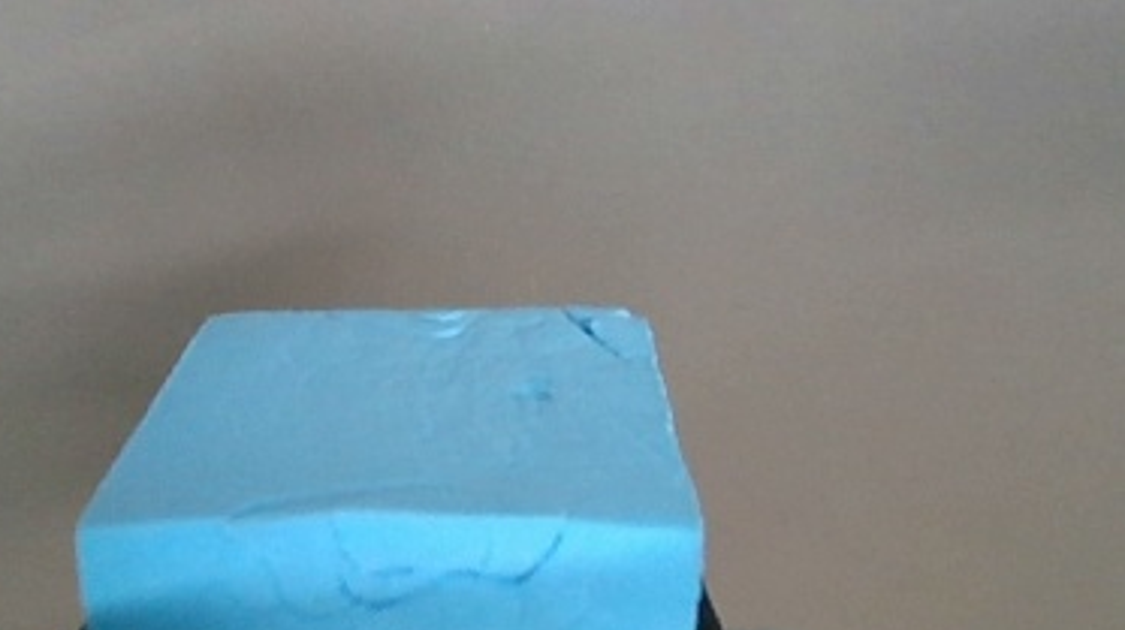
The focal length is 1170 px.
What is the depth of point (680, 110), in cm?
40.9
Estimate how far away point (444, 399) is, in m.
0.138
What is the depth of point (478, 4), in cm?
40.0
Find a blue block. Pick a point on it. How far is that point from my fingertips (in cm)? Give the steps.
Where the fingertips would meet: at (416, 571), depth ≈ 16.4 cm
Blue block: at (387, 547), depth ≈ 11.2 cm
Forward = object depth - fingertip depth = 11.2 - 16.4 = -5.2 cm
Right of the fingertips ≈ 0.1 cm
Down from the fingertips ≈ -2.1 cm
Straight-line distance = √(forward² + right² + down²) = √((-5.2)² + 0.1² + (-2.1)²) = 5.6 cm
